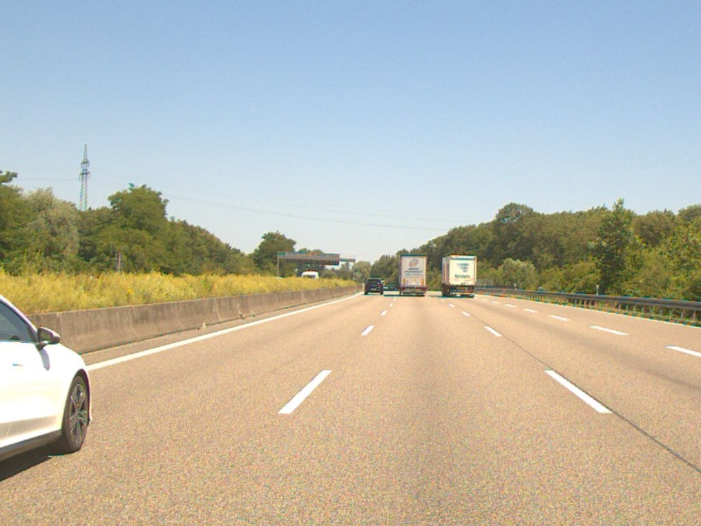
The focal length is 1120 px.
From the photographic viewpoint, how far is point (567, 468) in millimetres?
8897

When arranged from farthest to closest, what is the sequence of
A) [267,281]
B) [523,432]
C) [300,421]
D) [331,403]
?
[267,281] → [331,403] → [300,421] → [523,432]

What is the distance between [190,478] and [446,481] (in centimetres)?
195

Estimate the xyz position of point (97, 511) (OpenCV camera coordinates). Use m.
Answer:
(-1.65, 1.55, 7.47)

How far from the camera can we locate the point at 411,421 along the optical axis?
39.1ft

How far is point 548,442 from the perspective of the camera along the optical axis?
1042cm

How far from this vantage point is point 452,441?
413 inches

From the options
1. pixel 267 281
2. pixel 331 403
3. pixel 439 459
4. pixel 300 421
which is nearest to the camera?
pixel 439 459

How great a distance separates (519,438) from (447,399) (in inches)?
147

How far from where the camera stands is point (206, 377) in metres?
17.3

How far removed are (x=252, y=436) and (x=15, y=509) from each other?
3.58 m

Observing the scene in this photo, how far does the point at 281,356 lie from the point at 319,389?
6485mm

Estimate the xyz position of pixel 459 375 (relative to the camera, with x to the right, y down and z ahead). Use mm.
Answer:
(1734, 1702, 17593)

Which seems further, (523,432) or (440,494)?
(523,432)

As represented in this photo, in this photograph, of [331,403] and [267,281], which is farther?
[267,281]

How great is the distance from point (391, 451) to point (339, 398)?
4256 mm

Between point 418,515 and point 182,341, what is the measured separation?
20101 millimetres

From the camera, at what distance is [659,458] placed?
9.39 m

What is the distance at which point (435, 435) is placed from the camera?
10.9m

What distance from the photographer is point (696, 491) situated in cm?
790

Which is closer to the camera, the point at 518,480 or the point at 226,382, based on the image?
the point at 518,480

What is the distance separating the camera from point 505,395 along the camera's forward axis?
14.6m

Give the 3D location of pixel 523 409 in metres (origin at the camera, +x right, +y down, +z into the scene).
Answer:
(2.02, 1.64, 12.97)
